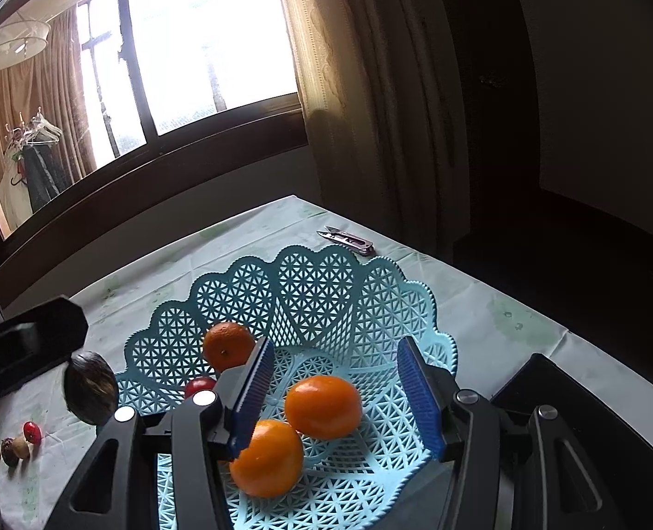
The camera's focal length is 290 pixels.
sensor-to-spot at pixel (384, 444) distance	11.4 centimeters.
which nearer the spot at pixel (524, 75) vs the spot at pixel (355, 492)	The spot at pixel (355, 492).
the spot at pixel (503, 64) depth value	108.1 centimeters.
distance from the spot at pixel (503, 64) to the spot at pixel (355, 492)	188.6 centimeters.
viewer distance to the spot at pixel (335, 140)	77.0 centimeters.
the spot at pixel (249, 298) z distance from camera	22.2 centimeters.
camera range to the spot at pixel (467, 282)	22.7 centimeters.
